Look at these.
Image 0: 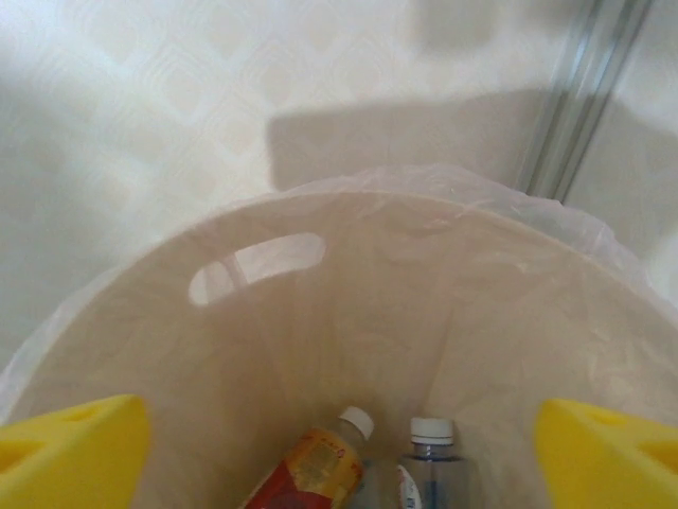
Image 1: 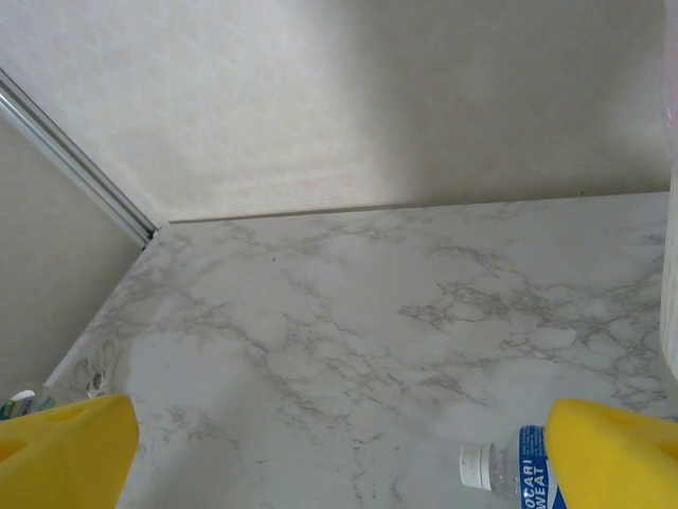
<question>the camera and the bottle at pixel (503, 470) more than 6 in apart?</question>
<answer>Yes.</answer>
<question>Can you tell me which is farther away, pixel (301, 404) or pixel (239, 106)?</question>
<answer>pixel (239, 106)</answer>
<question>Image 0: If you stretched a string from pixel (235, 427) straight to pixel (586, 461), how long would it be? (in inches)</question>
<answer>10.3</answer>
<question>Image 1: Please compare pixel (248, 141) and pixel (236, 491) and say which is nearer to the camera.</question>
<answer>pixel (236, 491)</answer>
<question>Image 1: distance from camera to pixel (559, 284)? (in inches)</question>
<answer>16.3</answer>
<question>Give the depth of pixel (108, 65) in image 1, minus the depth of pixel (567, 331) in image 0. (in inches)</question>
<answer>12.9</answer>
